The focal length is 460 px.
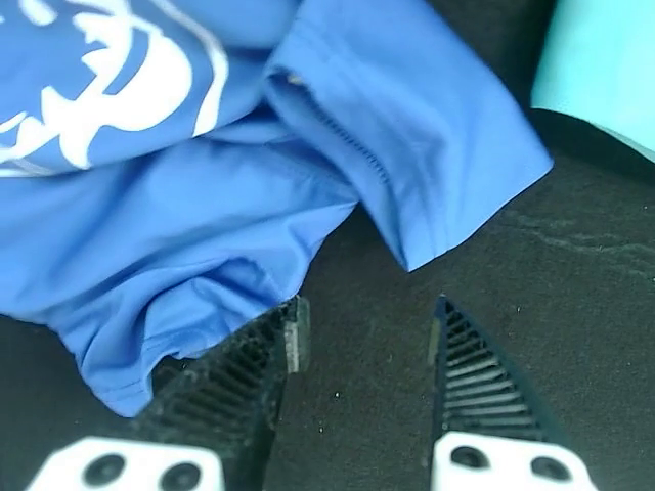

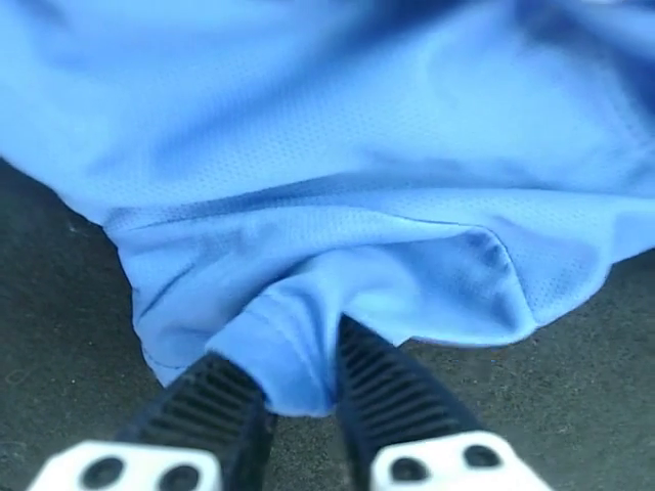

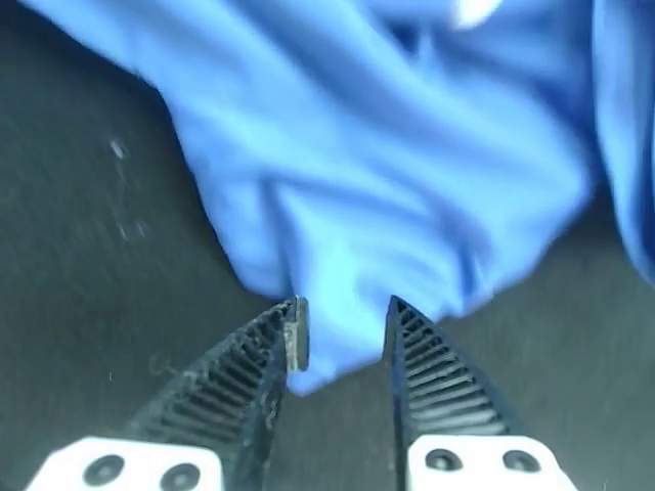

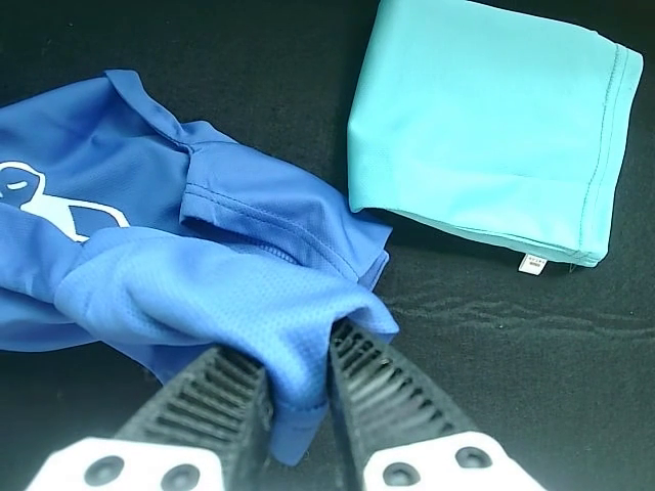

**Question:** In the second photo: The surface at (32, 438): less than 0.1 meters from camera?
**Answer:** No

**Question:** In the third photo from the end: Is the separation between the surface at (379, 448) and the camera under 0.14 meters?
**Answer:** Yes

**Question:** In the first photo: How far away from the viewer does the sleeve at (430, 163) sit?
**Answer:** From the look of it, the sleeve at (430, 163) is 0.176 meters from the camera.

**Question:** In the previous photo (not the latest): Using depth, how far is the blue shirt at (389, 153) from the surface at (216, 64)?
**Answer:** The Euclidean distance from the blue shirt at (389, 153) to the surface at (216, 64) measures 0.069 meters.

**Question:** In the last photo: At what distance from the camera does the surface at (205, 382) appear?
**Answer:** Looking through the camera, the surface at (205, 382) is about 0.096 meters away.

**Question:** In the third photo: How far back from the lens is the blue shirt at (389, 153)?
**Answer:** From the lens, the blue shirt at (389, 153) is about 0.172 meters away.

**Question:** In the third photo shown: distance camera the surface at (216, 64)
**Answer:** The distance from the camera to the surface at (216, 64) is 0.165 meters.

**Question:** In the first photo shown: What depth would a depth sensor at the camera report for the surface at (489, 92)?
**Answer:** Along the camera's viewing axis, the surface at (489, 92) is 0.177 meters out.

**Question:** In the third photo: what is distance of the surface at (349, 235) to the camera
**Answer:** The distance between the lens and the surface at (349, 235) is 0.180 meters.

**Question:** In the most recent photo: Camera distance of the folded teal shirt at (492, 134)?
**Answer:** The camera is separated from the folded teal shirt at (492, 134) by 0.282 meters.

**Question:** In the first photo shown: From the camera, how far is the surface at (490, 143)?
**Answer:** The surface at (490, 143) sits 0.181 meters from the camera.

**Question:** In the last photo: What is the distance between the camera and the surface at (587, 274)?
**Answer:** Relative to the camera, the surface at (587, 274) sits at a depth of 0.305 meters.

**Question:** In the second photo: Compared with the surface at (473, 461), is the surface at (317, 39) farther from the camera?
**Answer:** Yes

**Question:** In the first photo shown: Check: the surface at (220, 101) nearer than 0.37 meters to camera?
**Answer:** Yes

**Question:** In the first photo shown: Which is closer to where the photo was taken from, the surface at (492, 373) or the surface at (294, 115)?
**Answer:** Between the surface at (492, 373) and the surface at (294, 115), the one that comes first in depth is the surface at (492, 373).

